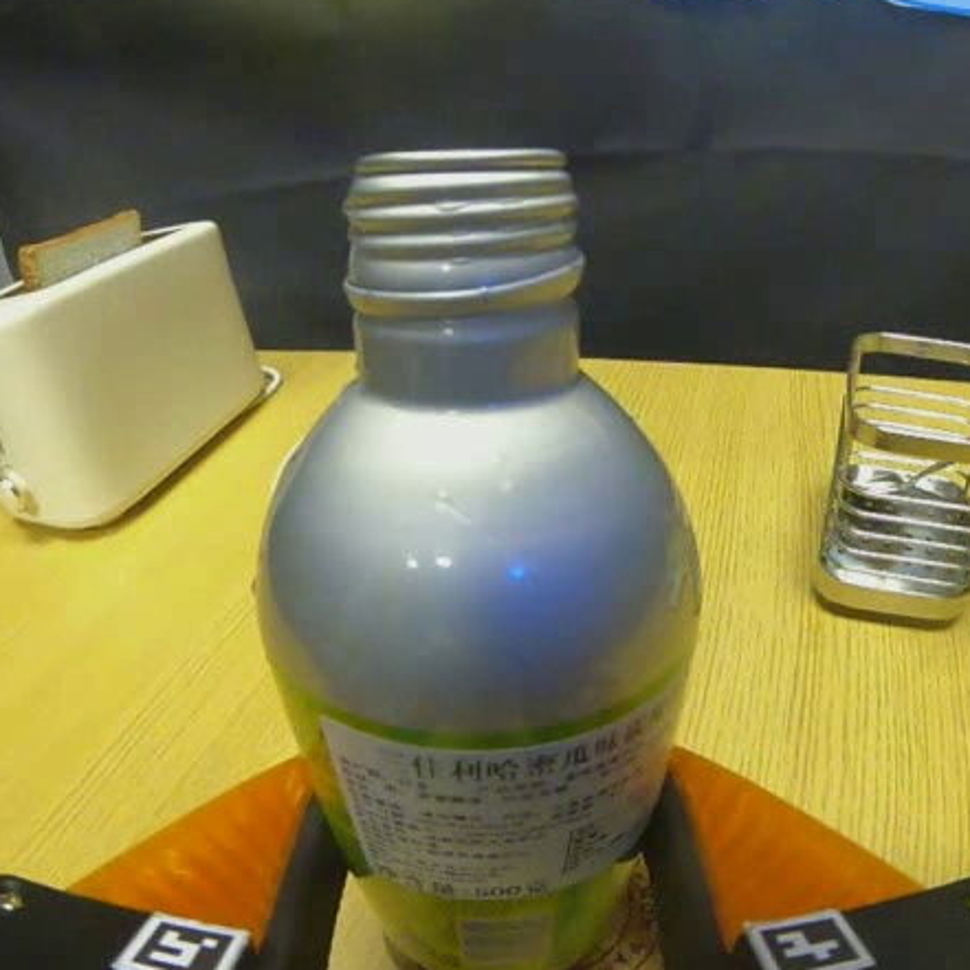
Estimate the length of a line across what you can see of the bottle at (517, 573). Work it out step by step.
Physical size ≈ 5.3 cm
Edges: (261, 545), (698, 594)
Apparent size = √((698 − 261)² + (594 − 545)²) = 440 px
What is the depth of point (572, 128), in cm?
51.2
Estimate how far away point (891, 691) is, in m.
0.217
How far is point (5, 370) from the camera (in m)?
0.321
